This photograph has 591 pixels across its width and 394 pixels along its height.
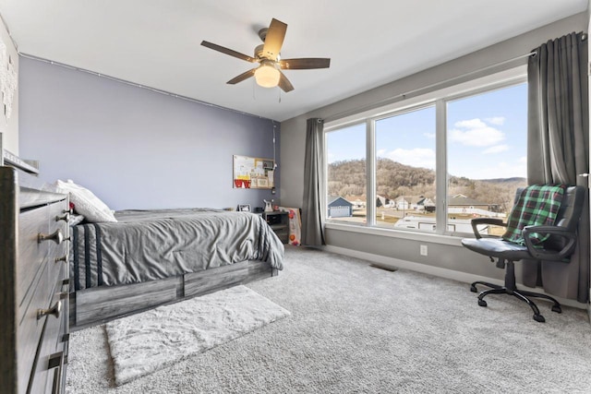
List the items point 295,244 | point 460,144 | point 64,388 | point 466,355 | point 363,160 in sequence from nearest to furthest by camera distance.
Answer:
1. point 64,388
2. point 466,355
3. point 460,144
4. point 363,160
5. point 295,244

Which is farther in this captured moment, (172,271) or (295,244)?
(295,244)

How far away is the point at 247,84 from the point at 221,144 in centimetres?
126

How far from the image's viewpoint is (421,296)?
7.48 ft

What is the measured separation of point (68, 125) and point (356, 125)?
12.4 feet

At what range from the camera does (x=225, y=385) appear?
4.10 ft

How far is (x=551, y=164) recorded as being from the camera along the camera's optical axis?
210cm

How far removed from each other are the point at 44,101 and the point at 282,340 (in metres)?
3.60

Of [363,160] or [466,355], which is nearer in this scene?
[466,355]

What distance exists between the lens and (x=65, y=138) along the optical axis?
289 centimetres

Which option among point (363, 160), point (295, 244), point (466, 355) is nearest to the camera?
point (466, 355)

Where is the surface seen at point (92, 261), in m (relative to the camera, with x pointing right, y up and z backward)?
(-1.42, -0.45, -1.72)

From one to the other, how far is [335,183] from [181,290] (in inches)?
114

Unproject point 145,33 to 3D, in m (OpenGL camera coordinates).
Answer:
(-1.42, 1.54, -2.32)

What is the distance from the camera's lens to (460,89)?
270 centimetres

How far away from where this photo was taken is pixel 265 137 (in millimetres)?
4891

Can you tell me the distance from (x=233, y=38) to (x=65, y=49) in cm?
179

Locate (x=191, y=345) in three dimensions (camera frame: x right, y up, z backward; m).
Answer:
(-0.65, -0.93, -1.54)

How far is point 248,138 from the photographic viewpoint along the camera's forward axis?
462cm

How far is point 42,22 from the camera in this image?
2.17 metres

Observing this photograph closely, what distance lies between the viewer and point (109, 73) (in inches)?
121

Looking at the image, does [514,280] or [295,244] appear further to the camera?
[295,244]

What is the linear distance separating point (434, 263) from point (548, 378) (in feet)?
5.37
